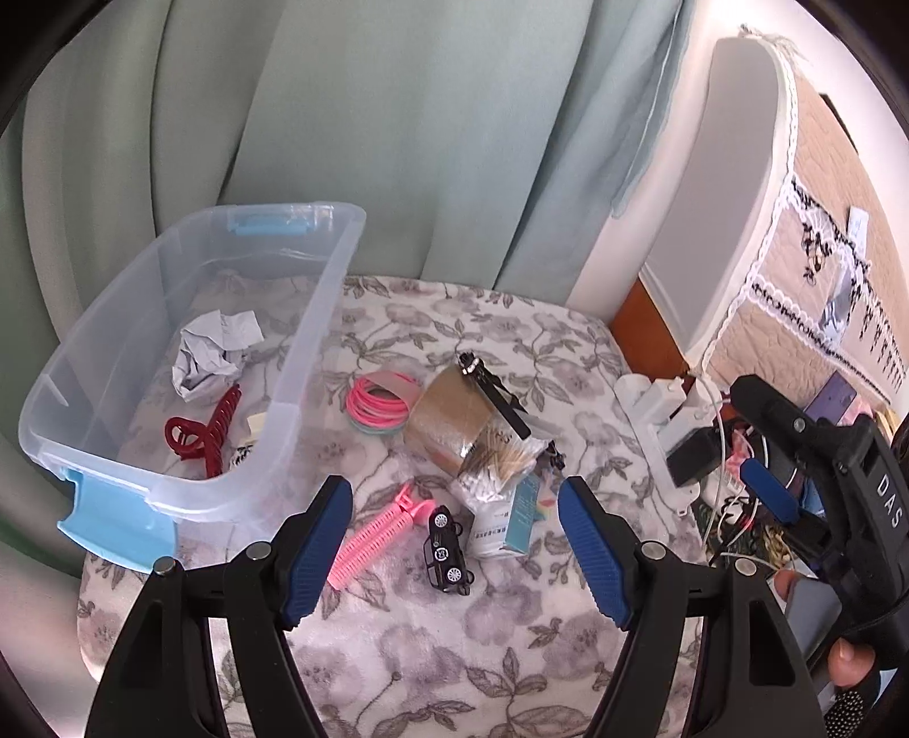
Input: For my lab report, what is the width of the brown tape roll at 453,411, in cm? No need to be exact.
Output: Approximately 5 centimetres
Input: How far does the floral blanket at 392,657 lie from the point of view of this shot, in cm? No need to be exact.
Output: Approximately 20 centimetres
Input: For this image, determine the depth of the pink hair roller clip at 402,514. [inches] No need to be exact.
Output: Approximately 10 inches
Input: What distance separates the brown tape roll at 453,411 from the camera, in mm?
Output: Approximately 264 millimetres
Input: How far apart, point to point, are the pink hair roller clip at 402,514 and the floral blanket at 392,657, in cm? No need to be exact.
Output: Approximately 11 centimetres
